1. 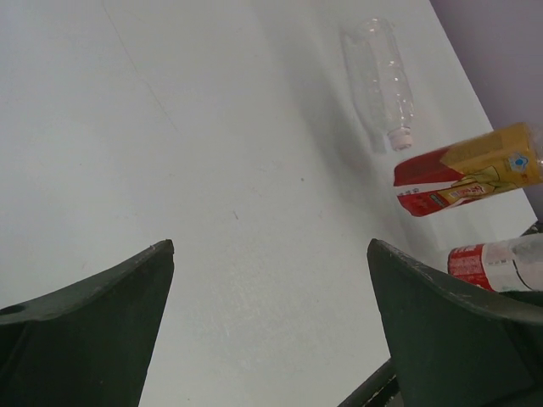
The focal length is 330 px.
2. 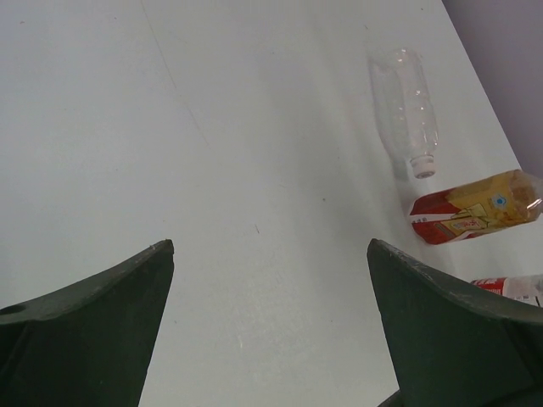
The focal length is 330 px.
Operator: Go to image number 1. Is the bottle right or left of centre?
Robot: right
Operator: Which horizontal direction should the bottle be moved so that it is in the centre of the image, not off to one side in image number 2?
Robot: left
